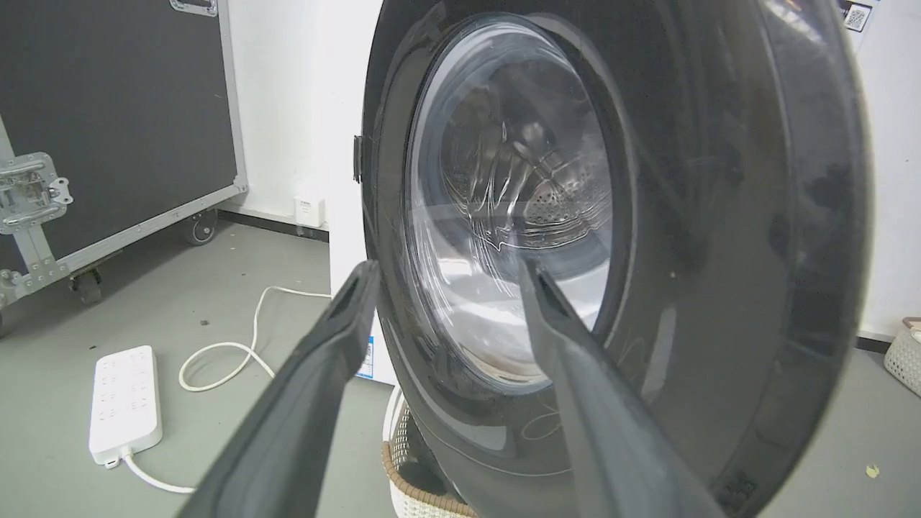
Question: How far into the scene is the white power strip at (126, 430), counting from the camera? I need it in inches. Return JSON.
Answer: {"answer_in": 21.4}

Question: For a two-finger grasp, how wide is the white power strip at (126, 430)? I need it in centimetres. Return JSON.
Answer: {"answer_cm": 10.9}

